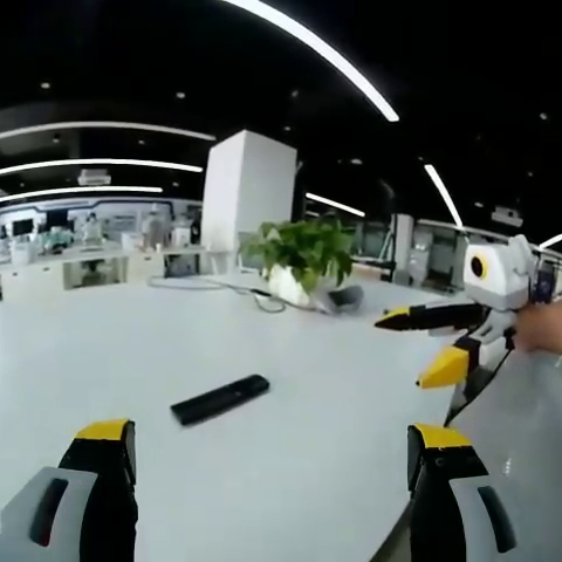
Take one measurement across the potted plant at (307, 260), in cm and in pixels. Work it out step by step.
Real size ≈ 28.8 cm
Opposite edges: (277, 224), (331, 288)
Size in pixels = √((331 − 277)² + (288 − 224)²) = 84 px
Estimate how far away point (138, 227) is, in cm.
434.9
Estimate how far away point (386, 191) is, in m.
1.866
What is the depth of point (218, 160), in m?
3.156
